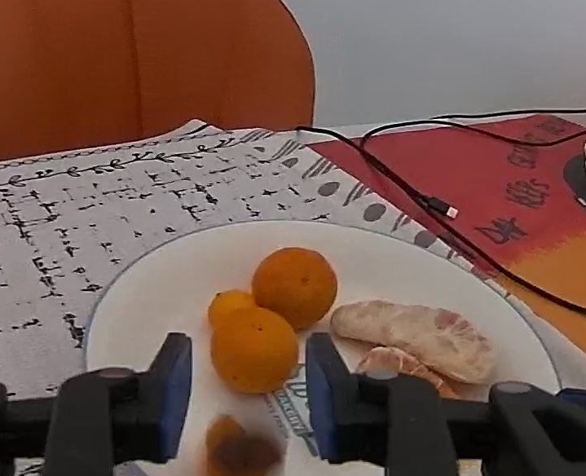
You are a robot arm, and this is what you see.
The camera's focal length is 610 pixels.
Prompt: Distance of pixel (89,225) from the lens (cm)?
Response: 37 cm

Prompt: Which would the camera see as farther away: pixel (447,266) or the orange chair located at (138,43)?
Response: the orange chair located at (138,43)

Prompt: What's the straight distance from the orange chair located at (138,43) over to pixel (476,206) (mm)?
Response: 492 mm

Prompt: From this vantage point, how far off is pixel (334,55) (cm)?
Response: 121 cm

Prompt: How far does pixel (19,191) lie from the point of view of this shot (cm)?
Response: 40 cm

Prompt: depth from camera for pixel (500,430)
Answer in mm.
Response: 90 mm

